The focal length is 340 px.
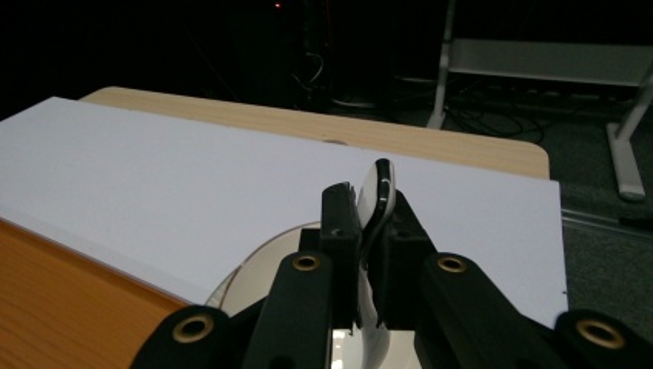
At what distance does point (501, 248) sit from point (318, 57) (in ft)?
5.368

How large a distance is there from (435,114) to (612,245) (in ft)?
2.925

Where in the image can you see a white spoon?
(376, 202)

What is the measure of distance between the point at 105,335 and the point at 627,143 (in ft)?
6.121

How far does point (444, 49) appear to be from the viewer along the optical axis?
146.1 cm

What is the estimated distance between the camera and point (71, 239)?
1.079ft

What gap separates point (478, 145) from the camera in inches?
16.29

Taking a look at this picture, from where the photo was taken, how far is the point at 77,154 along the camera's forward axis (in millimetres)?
454

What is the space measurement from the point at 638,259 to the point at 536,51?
2.758 ft

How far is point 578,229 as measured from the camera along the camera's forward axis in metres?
1.134

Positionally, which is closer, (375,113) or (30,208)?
(30,208)

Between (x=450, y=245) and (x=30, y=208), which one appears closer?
(x=450, y=245)

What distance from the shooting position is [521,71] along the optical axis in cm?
141.6

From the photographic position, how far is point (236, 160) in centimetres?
40.3

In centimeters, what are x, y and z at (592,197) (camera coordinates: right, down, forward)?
(99.2, 5.0, 123.8)

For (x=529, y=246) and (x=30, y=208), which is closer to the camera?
(x=529, y=246)

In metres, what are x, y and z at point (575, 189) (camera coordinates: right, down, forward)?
(0.959, 0.021, 1.279)

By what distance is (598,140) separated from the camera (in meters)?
1.486
